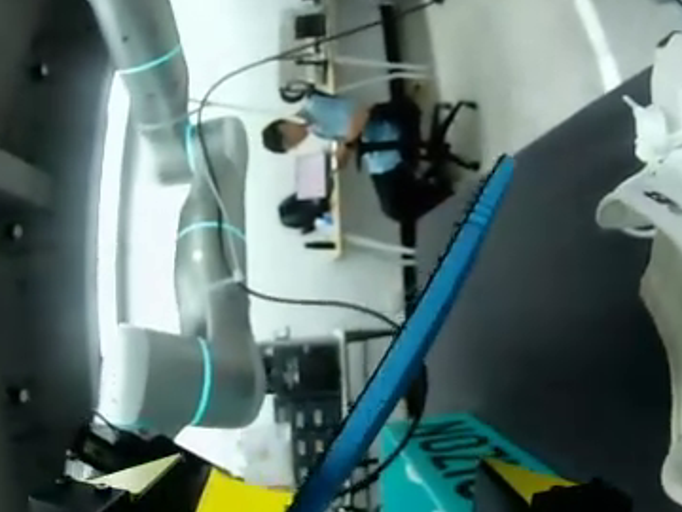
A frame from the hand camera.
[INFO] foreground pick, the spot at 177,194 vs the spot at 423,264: the spot at 423,264
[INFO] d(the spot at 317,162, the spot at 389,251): 92 cm
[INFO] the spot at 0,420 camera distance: 195 cm
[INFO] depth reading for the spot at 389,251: 325 cm
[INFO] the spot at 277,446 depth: 270 cm
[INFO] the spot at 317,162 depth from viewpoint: 305 cm
